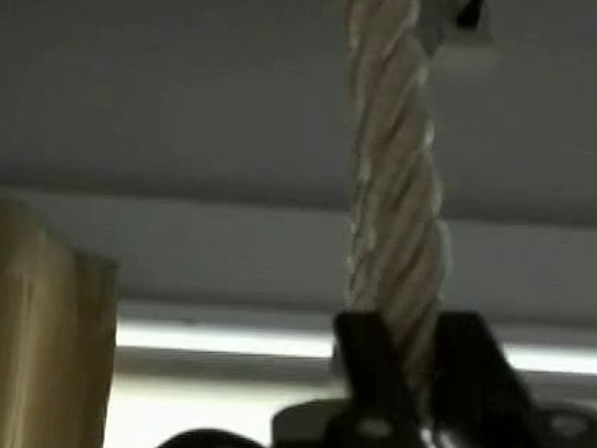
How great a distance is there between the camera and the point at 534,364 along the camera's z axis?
1.138 m

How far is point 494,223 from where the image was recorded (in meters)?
1.234

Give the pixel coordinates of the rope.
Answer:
(389,68)

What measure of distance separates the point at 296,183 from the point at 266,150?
5.8 cm

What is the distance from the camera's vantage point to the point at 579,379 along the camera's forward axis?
1148mm

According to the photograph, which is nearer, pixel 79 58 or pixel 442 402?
pixel 442 402

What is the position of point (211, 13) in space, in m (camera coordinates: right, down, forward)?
(-0.115, -0.275, 1.383)

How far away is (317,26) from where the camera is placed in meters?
1.394

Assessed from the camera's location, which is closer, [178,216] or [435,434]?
[435,434]

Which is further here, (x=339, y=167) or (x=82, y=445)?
(x=339, y=167)

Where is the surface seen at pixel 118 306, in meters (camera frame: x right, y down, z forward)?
(-0.196, 0.090, 1.129)

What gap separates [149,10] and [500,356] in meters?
1.275

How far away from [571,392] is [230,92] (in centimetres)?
53.9

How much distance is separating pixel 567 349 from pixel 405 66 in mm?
1022

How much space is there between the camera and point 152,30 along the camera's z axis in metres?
1.356

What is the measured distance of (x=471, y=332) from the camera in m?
0.160

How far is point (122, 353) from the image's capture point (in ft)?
3.711

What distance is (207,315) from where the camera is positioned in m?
1.136
